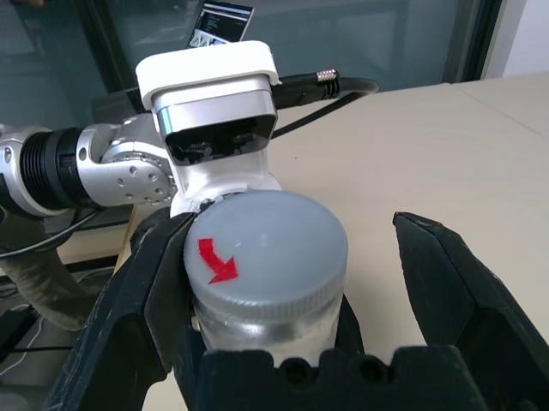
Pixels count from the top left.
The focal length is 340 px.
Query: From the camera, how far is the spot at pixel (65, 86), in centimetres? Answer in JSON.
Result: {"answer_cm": 116.8}
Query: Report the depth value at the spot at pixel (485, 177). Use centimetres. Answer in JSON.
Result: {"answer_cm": 42.8}
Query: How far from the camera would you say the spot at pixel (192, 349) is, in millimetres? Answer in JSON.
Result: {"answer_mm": 131}
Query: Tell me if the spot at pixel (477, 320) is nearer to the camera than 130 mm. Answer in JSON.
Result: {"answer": true}
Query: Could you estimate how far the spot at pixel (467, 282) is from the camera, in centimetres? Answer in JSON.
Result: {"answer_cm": 8.0}
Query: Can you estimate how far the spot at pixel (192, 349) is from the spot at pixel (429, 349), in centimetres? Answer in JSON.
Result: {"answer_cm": 9.6}
